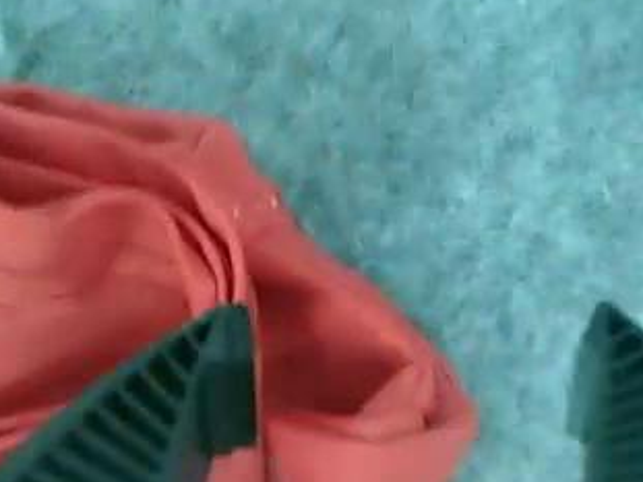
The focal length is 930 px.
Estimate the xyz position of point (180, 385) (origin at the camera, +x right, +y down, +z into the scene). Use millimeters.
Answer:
(-17, 17, 111)

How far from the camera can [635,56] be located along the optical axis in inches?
7.42

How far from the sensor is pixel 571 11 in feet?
0.62

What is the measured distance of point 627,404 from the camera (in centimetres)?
10.6

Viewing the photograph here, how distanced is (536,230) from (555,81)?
31mm

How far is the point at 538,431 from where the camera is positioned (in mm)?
189

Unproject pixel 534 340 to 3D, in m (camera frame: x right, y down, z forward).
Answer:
(0.043, 0.020, 0.189)

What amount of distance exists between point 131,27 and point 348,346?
84mm

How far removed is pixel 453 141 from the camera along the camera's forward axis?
0.19 meters

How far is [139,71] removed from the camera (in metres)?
0.20

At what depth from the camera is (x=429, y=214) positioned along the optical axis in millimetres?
192

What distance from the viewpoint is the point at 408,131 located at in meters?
0.19

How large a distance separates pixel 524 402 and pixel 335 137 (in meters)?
0.07

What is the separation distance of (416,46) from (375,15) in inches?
0.43

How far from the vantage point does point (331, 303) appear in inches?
6.57

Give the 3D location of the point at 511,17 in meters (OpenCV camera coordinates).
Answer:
(0.039, -0.046, 0.191)
